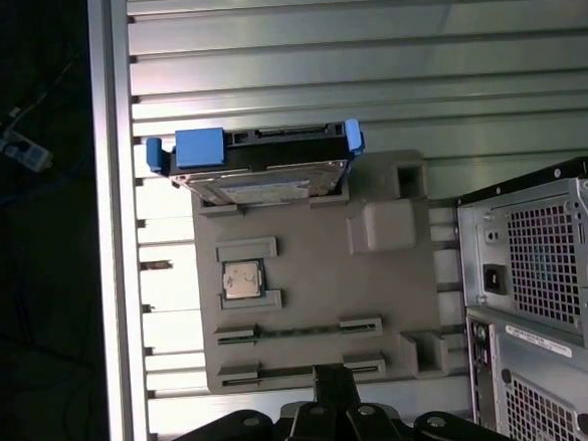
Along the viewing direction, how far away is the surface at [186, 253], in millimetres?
375 mm.
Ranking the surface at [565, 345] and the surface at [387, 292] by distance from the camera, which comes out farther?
The surface at [387, 292].
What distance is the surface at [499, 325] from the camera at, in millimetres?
298 mm.
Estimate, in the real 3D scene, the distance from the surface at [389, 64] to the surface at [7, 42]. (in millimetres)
1347 mm.
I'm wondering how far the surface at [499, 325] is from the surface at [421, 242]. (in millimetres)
99 mm.
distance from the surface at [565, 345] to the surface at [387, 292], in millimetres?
158 mm.
